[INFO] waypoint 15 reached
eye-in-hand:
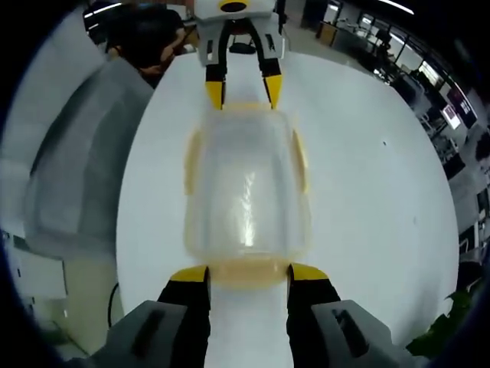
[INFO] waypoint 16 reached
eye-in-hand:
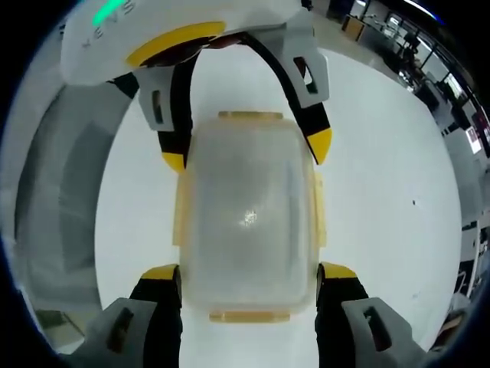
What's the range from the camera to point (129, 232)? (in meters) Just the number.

0.177

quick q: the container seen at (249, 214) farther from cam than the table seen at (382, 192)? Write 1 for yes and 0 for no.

0

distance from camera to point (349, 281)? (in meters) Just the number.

0.067

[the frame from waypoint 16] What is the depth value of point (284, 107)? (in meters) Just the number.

0.237

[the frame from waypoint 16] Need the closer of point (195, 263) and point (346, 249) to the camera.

point (195, 263)

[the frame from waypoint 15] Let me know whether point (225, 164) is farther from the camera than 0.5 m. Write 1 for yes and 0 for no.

0

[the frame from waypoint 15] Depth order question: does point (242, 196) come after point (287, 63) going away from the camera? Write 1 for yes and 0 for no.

0

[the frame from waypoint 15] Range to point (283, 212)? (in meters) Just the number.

0.222

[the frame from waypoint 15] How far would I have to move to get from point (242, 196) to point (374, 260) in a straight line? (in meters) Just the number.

0.254

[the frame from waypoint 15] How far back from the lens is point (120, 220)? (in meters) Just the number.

0.204

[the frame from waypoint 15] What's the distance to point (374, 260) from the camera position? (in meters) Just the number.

0.194

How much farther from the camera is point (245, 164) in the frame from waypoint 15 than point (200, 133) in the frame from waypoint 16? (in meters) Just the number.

0.051

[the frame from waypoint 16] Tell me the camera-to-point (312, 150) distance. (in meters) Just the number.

0.115

